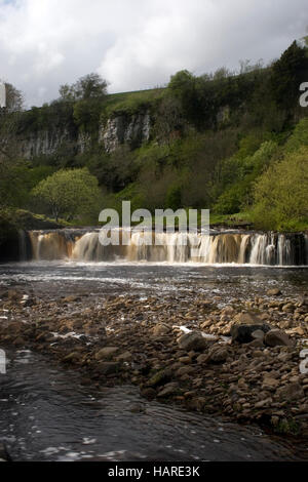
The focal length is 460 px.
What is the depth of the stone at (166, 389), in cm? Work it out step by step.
Edges: (156, 396), (178, 385)
True size: about 41.9 cm
Size in the image = sqrt((178 - 156)^2 + (396 - 385)^2) = 25 px
Distance from the camera = focal length * true size / size in the image = 460 * 41.9 / 25 = 771.0 cm
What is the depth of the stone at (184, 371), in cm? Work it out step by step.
Edges: (175, 373), (194, 369)
True size: about 36.9 cm
Size in the image = sqrt((194 - 175)^2 + (373 - 369)^2) = 19 px
Distance from the camera = focal length * true size / size in the image = 460 * 36.9 / 19 = 893.4 cm
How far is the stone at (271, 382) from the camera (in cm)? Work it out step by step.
Edges: (262, 383), (279, 383)
True size: about 29.1 cm
Size in the image = 279 - 262 = 17 px
Distance from the camera = focal length * true size / size in the image = 460 * 29.1 / 17 = 787.4 cm
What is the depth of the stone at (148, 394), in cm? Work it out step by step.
Edges: (140, 394), (156, 394)
True size: about 27.5 cm
Size in the image = 156 - 140 = 16 px
Distance from the camera = focal length * true size / size in the image = 460 * 27.5 / 16 = 790.6 cm
